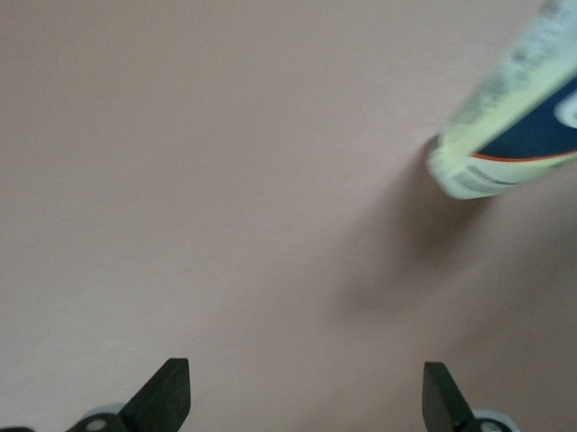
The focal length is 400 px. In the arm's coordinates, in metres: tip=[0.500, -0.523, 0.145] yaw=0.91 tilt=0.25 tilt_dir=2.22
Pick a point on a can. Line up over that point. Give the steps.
Can: pixel (573, 87)
Where the gripper would land: (307, 342)
Gap right in the image ≈ 0.111 m
Gap up in the image ≈ 0.119 m
Image right, in the arm's axes = (cos(yaw), sin(yaw)) = (cos(0.91), sin(0.91)) = (0.614, 0.790)
Image up, in the arm's axes = (-sin(yaw), cos(yaw)) = (-0.790, 0.614)
Move = gap right × image right + gap up × image up = 0.111 × (0.614, 0.790) + 0.119 × (-0.790, 0.614) = (-0.026, 0.161) m
New position = tip + move = (0.500, -0.523) + (-0.026, 0.161) = (0.474, -0.362) m
Length of the move = √((-0.026)² + 0.161²) = 0.163 m
Lined up already (within 0.02 m)? 0.163 ≥ 0.02, so no
